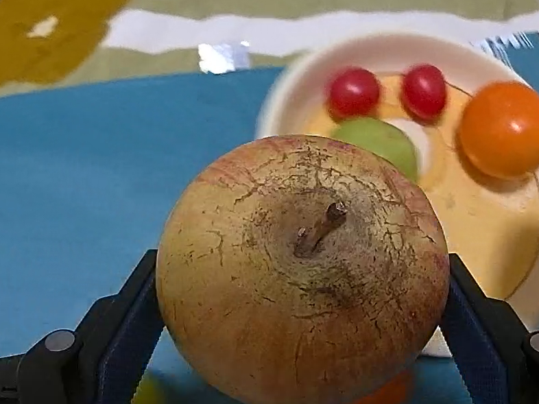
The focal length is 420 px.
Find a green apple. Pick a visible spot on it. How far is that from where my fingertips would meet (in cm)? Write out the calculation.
Where the fingertips would meet: pixel (303, 257), depth ~ 13.1 cm
Green apple: pixel (373, 134), depth ~ 19.8 cm
Ahead = object depth - fingertip depth = 19.8 - 13.1 = 6.7 cm
Right of the fingertips ~ 3.3 cm
Down from the fingertips ~ -4.1 cm
Total distance = sqrt(ahead**2 + right**2 + down**2) = sqrt(6.7**2 + 3.3**2 + (-4.1)**2) = 8.5 cm
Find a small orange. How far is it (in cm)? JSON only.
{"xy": [506, 127], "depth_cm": 21.8}
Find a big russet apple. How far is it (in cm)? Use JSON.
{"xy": [304, 273], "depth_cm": 7.9}
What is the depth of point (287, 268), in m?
0.079
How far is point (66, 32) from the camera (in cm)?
50.1
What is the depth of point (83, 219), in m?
0.207
